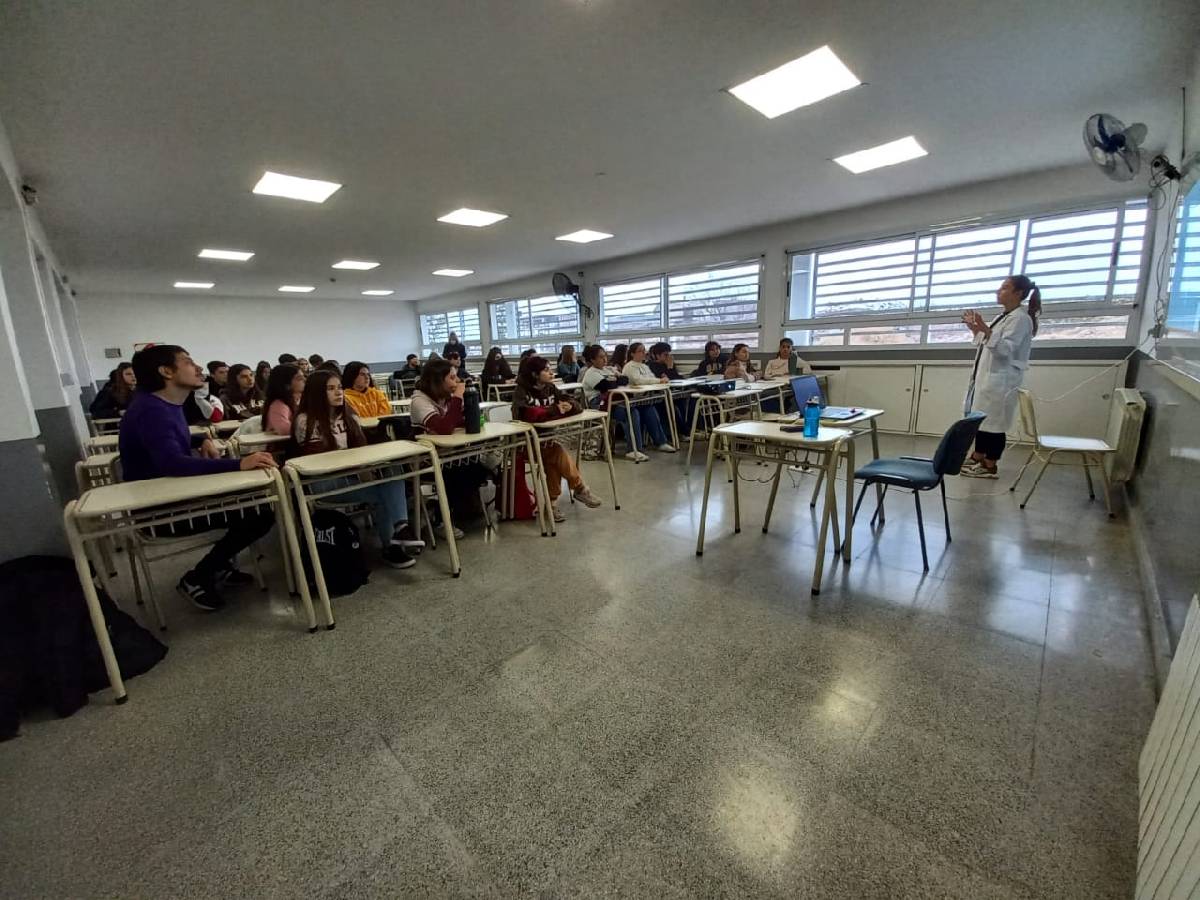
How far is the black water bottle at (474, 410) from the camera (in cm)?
278.1
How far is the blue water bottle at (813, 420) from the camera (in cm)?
229.1
